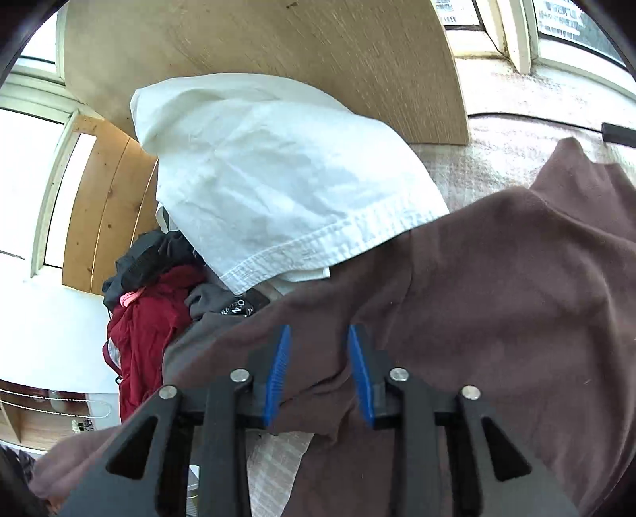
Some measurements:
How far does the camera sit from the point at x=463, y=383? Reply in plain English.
0.142 meters or so.

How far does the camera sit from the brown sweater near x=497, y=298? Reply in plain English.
0.148 meters or so.

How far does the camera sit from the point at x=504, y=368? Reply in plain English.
0.129 meters or so.

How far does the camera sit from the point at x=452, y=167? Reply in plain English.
0.189 meters or so.

